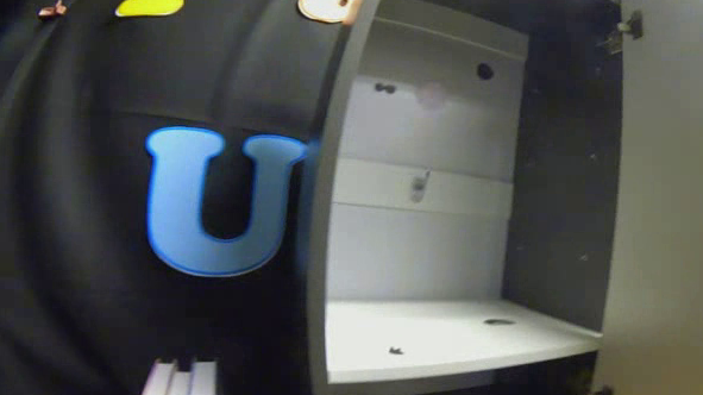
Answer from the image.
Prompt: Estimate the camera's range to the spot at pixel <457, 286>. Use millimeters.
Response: 639 millimeters

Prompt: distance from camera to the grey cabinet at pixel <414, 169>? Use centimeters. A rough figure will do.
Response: 63 centimeters

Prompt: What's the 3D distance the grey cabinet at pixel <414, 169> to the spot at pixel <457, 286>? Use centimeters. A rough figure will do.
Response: 25 centimeters

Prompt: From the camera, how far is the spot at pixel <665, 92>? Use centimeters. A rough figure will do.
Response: 33 centimeters

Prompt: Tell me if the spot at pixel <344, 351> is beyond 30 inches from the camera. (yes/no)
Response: No

